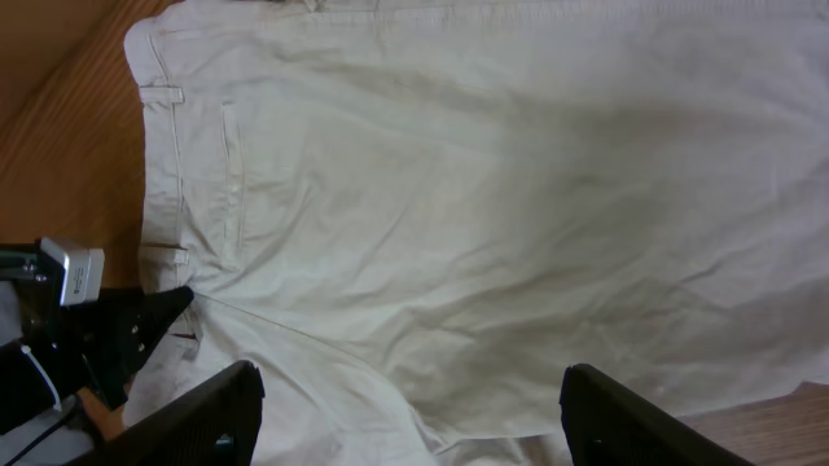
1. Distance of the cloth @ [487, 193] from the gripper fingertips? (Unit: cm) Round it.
22cm
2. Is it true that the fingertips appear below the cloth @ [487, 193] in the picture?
yes
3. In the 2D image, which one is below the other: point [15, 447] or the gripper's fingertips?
point [15, 447]
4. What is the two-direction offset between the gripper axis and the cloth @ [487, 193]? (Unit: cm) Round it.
right by 5cm, then down by 3cm
